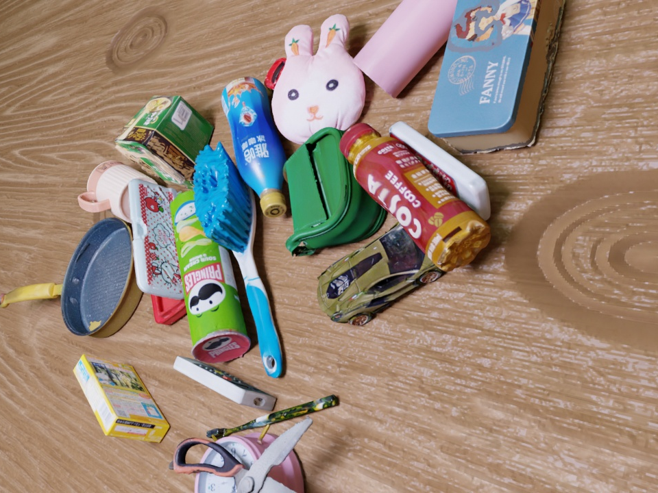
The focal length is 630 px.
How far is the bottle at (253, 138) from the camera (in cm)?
82.1
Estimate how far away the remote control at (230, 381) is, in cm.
73.9
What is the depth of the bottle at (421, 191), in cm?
60.1
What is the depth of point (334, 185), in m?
0.679
